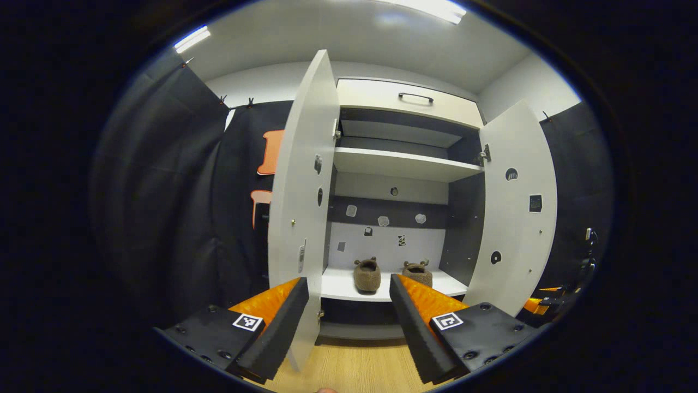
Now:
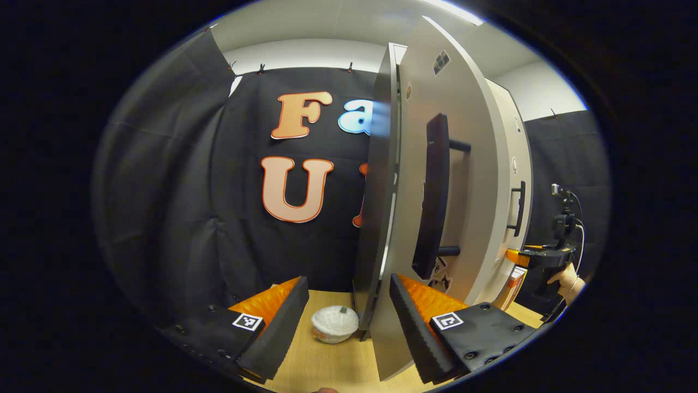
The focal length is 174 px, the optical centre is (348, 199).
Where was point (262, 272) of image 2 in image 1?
[254, 283]
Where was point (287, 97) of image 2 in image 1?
[271, 134]
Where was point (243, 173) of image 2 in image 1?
[238, 201]
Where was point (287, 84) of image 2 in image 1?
[271, 119]
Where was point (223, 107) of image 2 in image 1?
[220, 142]
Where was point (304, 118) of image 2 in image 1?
hidden
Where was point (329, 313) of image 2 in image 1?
hidden
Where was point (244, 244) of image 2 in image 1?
[239, 260]
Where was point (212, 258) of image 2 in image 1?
[213, 270]
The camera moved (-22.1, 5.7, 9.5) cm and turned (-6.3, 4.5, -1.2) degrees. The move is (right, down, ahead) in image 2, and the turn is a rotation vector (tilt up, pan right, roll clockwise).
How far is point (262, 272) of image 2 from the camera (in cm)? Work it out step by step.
Same point in image 1: (254, 283)
Lens distortion: too large to triangulate
Depth: about 84.1 cm
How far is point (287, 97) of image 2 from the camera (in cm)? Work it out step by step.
Same point in image 1: (271, 134)
Lens distortion: too large to triangulate
Depth: about 79.4 cm
